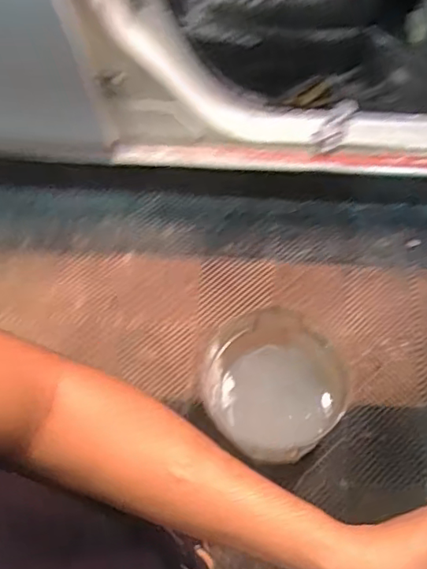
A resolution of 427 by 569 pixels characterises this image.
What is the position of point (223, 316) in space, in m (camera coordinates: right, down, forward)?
(0.038, 0.088, 1.482)

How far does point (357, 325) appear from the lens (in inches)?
58.18

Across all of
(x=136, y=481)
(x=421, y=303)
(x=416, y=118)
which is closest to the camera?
(x=136, y=481)

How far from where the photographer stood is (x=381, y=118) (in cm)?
132.5

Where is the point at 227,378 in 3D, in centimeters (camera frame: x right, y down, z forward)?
(4.0, 21.4, 126.8)

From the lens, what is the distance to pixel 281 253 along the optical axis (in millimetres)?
1577

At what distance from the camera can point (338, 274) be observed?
1.54m

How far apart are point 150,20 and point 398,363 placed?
3.090ft

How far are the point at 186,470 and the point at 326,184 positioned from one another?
132.4 centimetres

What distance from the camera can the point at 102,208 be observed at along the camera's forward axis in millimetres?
1651

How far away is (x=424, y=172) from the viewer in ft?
4.49

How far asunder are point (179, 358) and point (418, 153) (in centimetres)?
78.2

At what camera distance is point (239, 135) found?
135.4 cm

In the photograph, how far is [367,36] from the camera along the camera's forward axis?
4.241ft

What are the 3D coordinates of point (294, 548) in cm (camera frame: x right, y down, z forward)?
(5.6, 17.8, 36.6)

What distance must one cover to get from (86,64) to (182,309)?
0.59 metres

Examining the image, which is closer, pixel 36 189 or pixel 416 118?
pixel 416 118

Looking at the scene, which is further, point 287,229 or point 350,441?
point 287,229

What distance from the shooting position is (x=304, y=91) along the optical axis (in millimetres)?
1358

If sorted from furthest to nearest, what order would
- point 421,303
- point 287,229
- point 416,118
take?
point 287,229 > point 421,303 > point 416,118

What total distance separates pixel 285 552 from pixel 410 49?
1.25 metres

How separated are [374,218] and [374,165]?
0.25 m

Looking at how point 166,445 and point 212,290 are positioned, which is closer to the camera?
point 166,445
